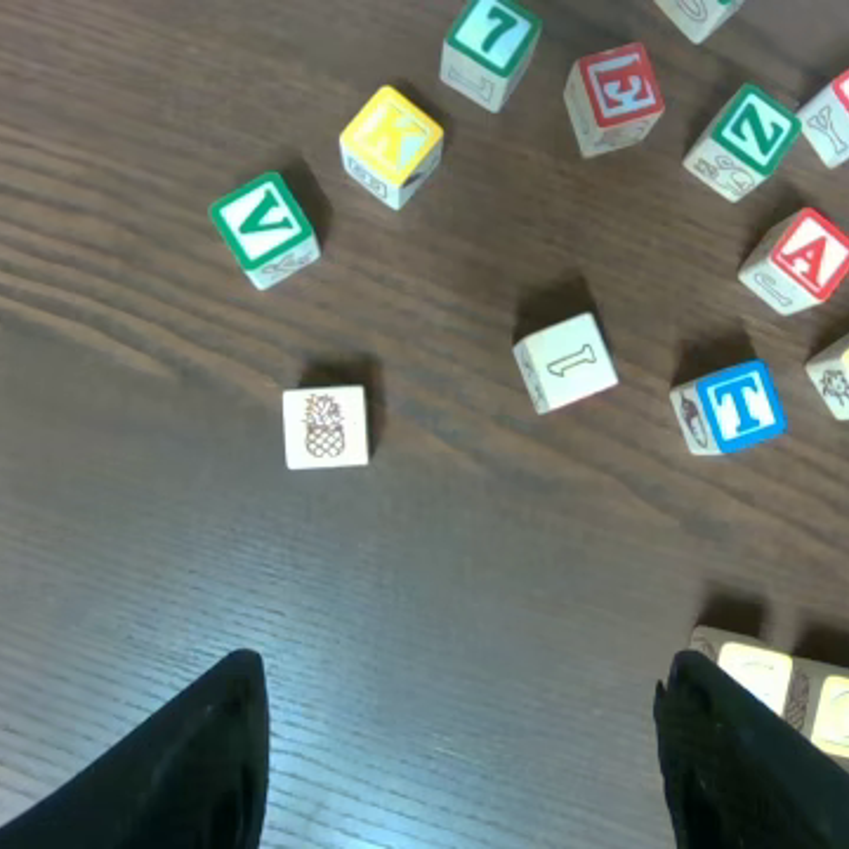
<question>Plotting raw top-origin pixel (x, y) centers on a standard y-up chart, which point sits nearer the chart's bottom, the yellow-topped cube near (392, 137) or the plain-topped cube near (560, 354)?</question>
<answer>the yellow-topped cube</answer>
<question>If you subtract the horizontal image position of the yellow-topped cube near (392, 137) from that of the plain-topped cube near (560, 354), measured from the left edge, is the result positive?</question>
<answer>yes</answer>
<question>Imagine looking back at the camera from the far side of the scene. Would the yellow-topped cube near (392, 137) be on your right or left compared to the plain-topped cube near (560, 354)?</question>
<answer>right</answer>
